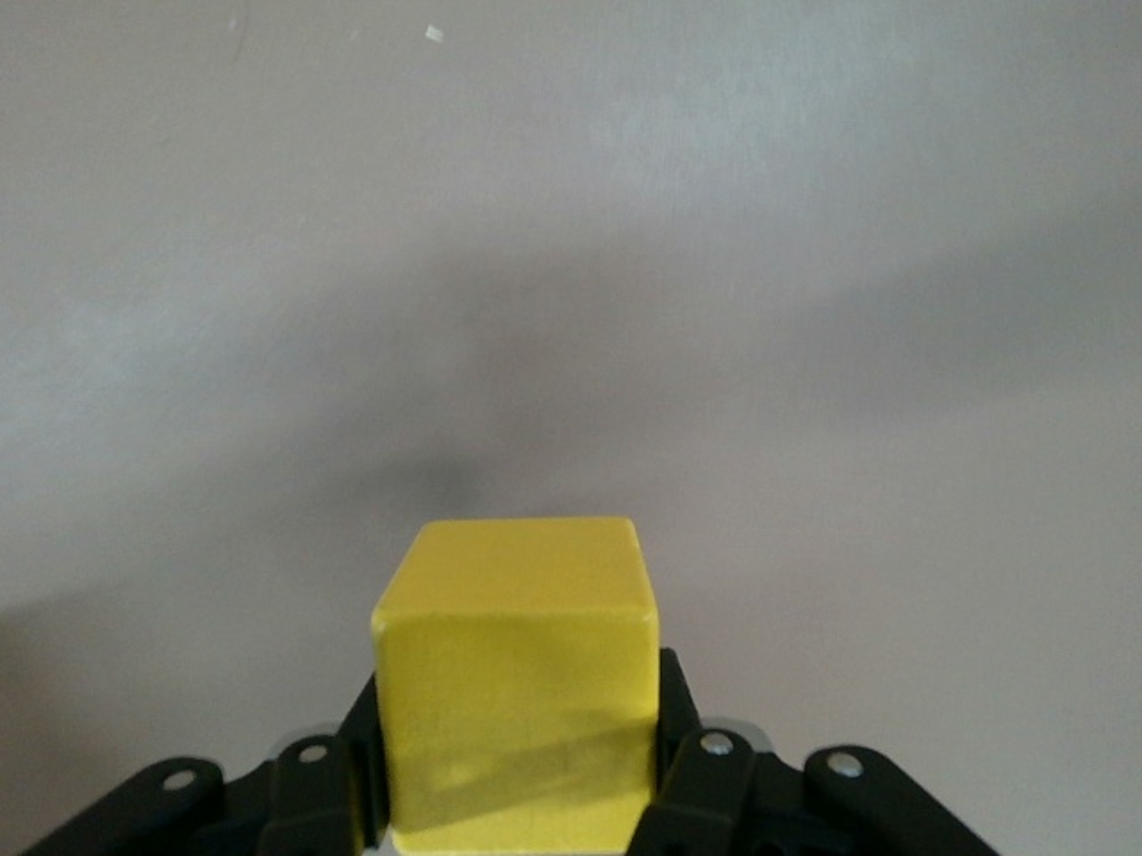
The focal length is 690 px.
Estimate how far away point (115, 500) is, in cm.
32.3
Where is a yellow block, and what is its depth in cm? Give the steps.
Position in the image: (518, 625)
Edge pixels: (378, 690), (656, 683)
Size in the image = sqrt((656 - 378)^2 + (690 - 683)^2) = 278 px
Actual size ≈ 4.9 cm
Distance from the camera = focal length * actual size / size in the image = 690 * 4.9 / 278 = 12.2 cm
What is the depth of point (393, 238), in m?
0.277
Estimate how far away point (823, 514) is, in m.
0.305
